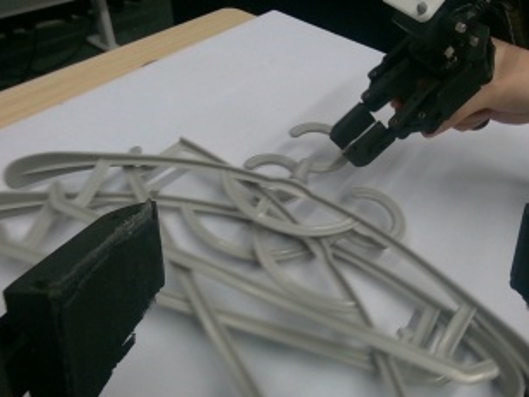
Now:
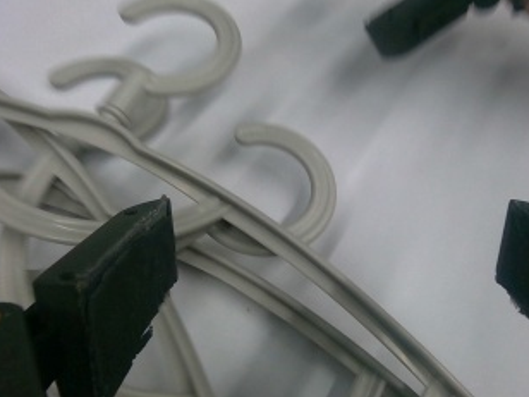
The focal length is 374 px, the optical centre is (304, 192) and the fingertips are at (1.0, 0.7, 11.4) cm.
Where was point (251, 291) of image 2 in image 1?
[368, 266]
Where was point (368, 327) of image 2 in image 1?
[431, 279]
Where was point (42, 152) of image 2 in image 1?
[260, 196]
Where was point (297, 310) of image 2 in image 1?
[393, 274]
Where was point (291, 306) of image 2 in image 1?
[389, 273]
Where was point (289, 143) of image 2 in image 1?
[379, 198]
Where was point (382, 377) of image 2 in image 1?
[437, 306]
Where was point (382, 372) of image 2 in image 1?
[439, 303]
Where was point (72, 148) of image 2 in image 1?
[277, 195]
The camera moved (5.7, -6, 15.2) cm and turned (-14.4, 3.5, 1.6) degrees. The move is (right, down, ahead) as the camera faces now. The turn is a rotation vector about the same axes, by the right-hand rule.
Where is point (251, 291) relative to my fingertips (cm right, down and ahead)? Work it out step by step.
Match in image 1: (368, 266)
Lens distortion: small
Corrected for the turn = (368, 266) rotated by (14.4, -3.5, -1.6) degrees = (344, 169)
Parallax in y = 169 - 291 = -122 px
Pixels from centre = 169 - 192 = -23 px
Depth = (focal length * move down - pixels from centre * move ahead) / parallax = (374 * (-6) - (-23) * 15.2) / (-122) = (-2244 - (-349.6)) / (-122) = -1894.4 / (-122) = 15.5 cm
Right of the camera = (x - centre x) * depth / focal length = (251 - 304) * 15.5 / 374 = -2.2 cm
Down from the camera = (y - centre y) * depth / focal length = (291 - 192) * 15.5 / 374 = 4.1 cm
From the fingertips = (right, down, depth) - fingertips = (-2.2, 4.1, 15.5) - (1.0, 0.7, 11.4) = (-3.2, 3.4, 4.1) cm
Between the fingers? no
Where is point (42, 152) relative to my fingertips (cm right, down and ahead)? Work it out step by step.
Match in image 1: (260, 196)
Lens distortion: small
Corrected for the turn = (260, 196) rotated by (14.4, -3.5, -1.6) degrees = (234, 101)
Parallax in x = 234 - 42 = 192 px
Pixels from centre = 234 - 304 = -70 px
Depth = (focal length * move right - pixels from centre * move ahead) / parallax = (374 * 5.7 - (-70) * 15.2) / 192 = (2131.8 - (-1064)) / 192 = 3195.8 / 192 = 16.6 cm
Right of the camera ~ -11.8 cm
Down from the camera ~ -1.8 cm
From the fingertips = (right, down, depth) - fingertips = (-11.8, -1.8, 16.6) - (1.0, 0.7, 11.4) = (-12.8, -2.5, 5.2) cm
Between the fingers? no
